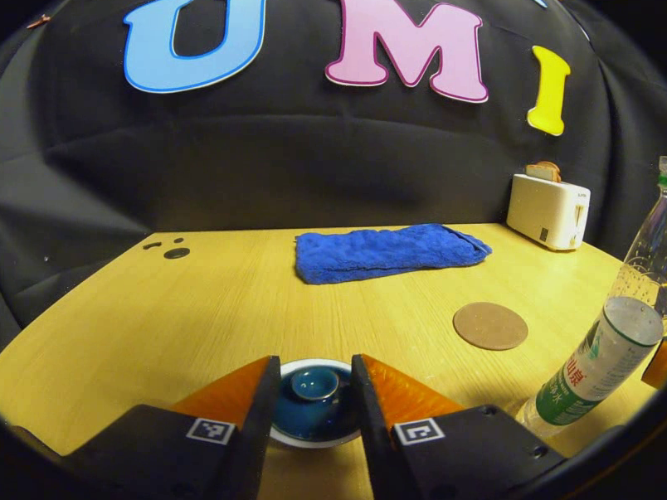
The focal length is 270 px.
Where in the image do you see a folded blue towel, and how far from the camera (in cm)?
(388, 251), 42.1 cm

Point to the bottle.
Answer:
[608, 341]

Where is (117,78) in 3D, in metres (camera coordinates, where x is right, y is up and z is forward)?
(-0.428, 0.392, 0.277)

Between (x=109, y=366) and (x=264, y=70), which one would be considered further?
(x=264, y=70)

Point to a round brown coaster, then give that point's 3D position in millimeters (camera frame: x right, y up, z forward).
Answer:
(490, 326), at (179, -100, 250)

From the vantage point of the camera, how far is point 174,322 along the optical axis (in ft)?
0.867

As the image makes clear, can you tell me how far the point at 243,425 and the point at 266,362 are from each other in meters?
0.063

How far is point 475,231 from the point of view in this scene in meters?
0.563

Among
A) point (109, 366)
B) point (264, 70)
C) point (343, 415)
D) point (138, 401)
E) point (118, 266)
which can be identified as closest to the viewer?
point (343, 415)

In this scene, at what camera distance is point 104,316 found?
24.3cm

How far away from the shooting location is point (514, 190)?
1.780 ft

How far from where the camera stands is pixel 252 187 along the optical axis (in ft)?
1.636

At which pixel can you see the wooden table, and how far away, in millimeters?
(152, 323), 253 millimeters

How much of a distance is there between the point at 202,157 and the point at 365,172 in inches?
12.91

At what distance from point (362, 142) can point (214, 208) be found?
344 mm

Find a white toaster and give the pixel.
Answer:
(548,211)

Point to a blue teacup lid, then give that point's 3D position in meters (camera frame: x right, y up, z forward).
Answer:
(314,390), at (-0.009, -0.091, 0.130)

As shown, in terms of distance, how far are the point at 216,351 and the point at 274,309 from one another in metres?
0.099

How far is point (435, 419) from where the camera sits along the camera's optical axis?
0.072m

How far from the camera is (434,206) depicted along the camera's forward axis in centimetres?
56.8

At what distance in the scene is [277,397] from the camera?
12.3cm

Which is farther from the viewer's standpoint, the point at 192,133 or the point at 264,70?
the point at 192,133

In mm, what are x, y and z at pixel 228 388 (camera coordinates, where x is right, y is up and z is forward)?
(-48, -76, 102)
